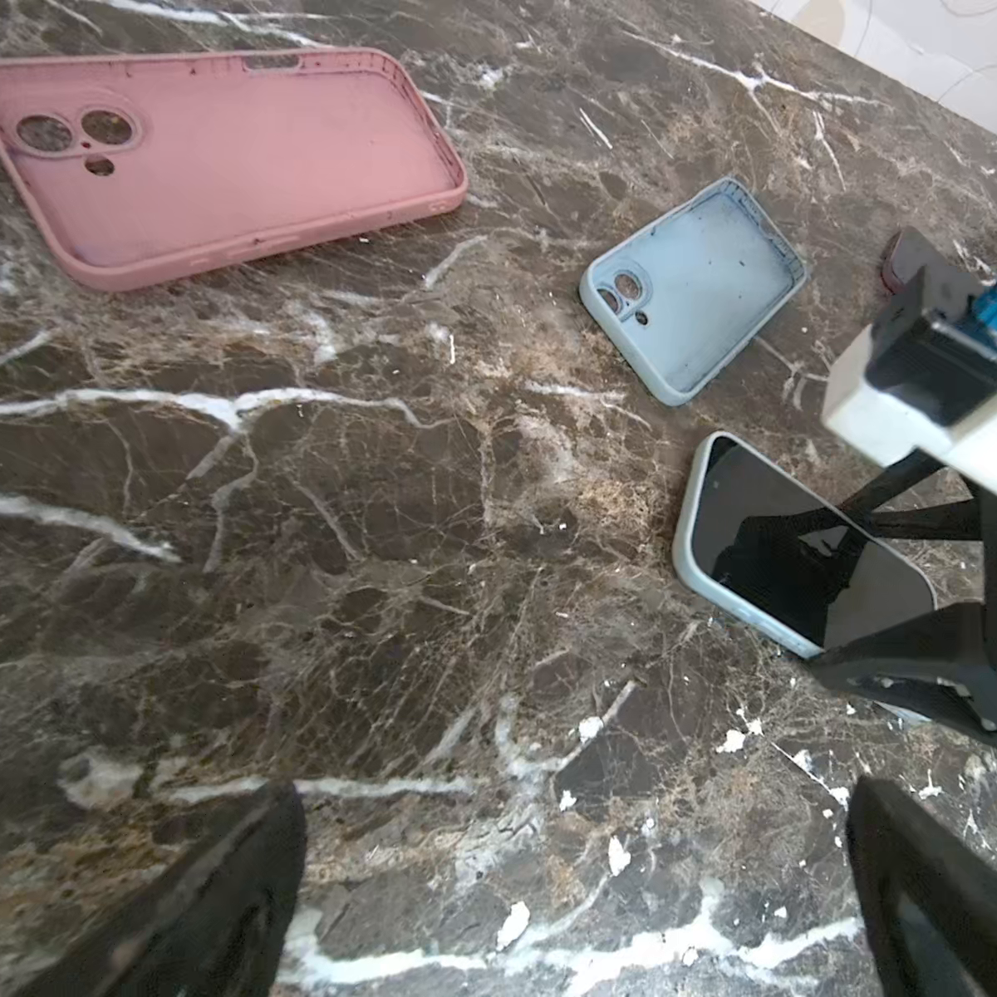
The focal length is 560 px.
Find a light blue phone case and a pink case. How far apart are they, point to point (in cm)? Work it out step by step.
Light blue phone case: pixel (681, 292), depth ≈ 28.7 cm
Pink case: pixel (282, 150), depth ≈ 21.6 cm
Offset across the image ≈ 17.0 cm
Depth offset = 28.7 − 21.6 = 7.1 cm
Distance = √(offset across the image² + depth offset²) = √(17.0² + 7.1²) = 18.4 cm
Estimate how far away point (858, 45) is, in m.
0.509
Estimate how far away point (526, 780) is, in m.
0.185
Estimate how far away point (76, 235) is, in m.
0.176
